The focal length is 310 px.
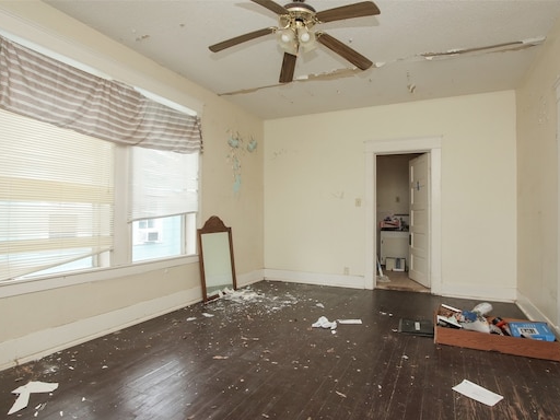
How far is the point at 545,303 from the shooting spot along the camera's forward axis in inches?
104

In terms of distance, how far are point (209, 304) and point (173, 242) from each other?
0.86 m

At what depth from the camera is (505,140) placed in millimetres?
3756

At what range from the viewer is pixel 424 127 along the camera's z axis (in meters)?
4.18

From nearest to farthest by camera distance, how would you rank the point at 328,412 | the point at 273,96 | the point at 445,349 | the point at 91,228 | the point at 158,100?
the point at 328,412, the point at 445,349, the point at 91,228, the point at 158,100, the point at 273,96

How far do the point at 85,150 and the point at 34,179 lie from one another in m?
0.47

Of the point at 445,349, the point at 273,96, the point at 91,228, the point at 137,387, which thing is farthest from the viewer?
the point at 273,96

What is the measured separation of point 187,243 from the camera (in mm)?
3933

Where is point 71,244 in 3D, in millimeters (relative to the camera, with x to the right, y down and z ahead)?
(-1718, 287, 2717)

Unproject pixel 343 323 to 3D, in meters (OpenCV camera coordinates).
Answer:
(0.65, 1.13, 3.07)

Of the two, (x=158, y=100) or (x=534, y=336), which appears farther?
(x=158, y=100)

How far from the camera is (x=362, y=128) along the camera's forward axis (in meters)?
4.57

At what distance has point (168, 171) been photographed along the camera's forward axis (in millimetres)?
3608

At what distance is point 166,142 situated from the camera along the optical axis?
3.51 meters

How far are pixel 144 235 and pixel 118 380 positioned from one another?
1.60 meters

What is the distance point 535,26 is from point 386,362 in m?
2.97

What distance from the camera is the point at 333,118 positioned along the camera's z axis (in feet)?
15.7

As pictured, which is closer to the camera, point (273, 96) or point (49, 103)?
point (49, 103)

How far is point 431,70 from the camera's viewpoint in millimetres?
3316

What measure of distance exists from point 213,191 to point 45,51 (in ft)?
7.02

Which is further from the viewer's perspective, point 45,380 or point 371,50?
point 371,50

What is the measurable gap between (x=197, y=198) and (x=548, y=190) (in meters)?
3.64

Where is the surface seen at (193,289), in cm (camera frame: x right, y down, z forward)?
(-104, 96, 387)
